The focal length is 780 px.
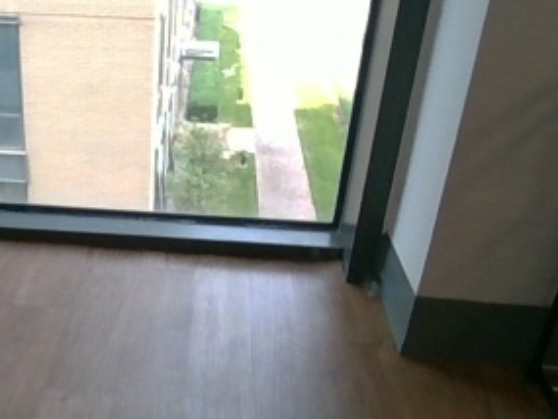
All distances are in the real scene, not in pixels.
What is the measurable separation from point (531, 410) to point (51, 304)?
0.215 feet

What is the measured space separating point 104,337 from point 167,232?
30mm

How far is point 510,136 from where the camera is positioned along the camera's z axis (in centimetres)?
9.7

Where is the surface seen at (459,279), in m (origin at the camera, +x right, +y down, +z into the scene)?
(0.023, 0.009, 0.105)

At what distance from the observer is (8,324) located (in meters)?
0.104

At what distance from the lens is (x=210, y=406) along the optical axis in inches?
3.67

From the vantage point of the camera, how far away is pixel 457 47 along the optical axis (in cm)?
9.9

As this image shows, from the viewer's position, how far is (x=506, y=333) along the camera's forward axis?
0.352 ft

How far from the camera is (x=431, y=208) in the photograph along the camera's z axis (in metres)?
0.104

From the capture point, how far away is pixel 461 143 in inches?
3.83

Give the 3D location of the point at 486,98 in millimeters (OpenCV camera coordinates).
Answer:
(23, -12, 95)

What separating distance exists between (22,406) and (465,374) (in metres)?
0.057

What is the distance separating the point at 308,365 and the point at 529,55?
0.146 ft

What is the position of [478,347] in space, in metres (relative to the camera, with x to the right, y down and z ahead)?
(0.026, 0.019, 0.108)

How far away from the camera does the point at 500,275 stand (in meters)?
0.104

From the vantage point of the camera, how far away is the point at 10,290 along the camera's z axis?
0.113 metres

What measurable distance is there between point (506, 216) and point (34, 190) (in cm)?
9.0
